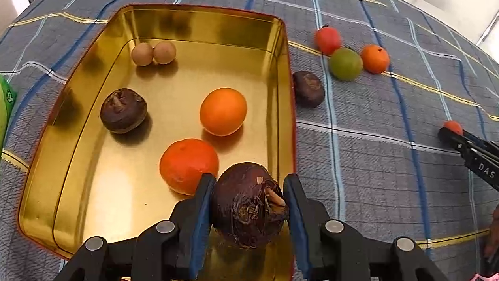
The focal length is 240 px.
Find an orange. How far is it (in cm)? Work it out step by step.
Location: (187, 159)
Opposite edges: (165, 182), (212, 147)
Span in pixels = √((212 - 165)² + (182 - 147)²) = 59 px
Actual span ≈ 3.9 cm
Depth = focal length · actual span / span in pixels = 240 · 3.9 / 59 = 15.9 cm
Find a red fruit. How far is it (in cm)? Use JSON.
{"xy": [327, 38], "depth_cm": 26.7}
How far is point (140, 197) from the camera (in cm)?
16.3
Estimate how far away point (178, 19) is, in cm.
23.4
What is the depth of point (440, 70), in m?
0.325
